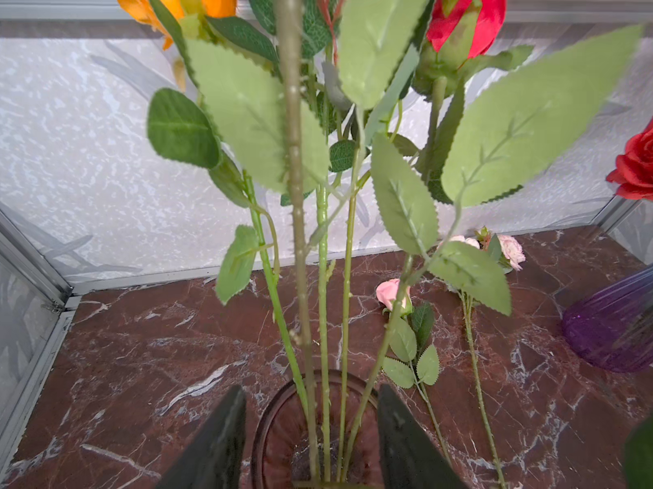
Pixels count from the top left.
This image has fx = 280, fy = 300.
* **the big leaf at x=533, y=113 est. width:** 1.5 inches
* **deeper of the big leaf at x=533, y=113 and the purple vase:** the purple vase
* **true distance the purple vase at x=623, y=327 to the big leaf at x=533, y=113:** 18.8 inches
